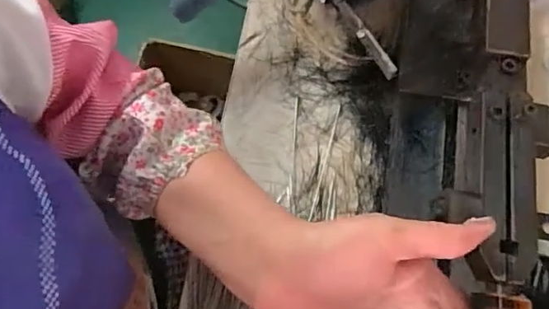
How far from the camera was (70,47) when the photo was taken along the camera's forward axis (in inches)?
12.13

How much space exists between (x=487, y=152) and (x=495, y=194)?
27 millimetres

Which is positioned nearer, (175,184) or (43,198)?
(43,198)

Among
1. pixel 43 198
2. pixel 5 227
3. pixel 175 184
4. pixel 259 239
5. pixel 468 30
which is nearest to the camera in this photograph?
pixel 5 227

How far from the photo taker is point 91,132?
34.0 centimetres

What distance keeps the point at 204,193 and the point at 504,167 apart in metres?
0.185

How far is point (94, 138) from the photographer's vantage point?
0.341m

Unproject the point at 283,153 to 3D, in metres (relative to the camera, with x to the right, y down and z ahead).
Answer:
(0.009, -0.002, 0.485)

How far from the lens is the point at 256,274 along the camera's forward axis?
0.967 feet

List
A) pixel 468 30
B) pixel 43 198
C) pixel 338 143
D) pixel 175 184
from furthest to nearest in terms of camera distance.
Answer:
pixel 338 143 > pixel 468 30 > pixel 175 184 > pixel 43 198

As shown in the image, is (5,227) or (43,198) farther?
(43,198)

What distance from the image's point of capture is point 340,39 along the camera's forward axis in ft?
1.702

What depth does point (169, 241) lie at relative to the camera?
0.473m

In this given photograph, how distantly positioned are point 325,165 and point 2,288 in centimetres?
31.9

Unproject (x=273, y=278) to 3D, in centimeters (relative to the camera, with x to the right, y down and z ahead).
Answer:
(-0.1, 6.8, 29.1)

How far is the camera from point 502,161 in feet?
1.025

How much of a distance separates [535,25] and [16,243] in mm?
503

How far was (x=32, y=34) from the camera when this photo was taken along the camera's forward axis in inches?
11.22

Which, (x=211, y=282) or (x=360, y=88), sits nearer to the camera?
(x=211, y=282)

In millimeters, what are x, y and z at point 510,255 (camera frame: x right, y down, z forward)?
(134, 56, 296)

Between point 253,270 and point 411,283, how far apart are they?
0.088 meters

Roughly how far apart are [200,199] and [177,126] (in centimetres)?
5.6

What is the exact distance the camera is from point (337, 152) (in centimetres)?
48.5
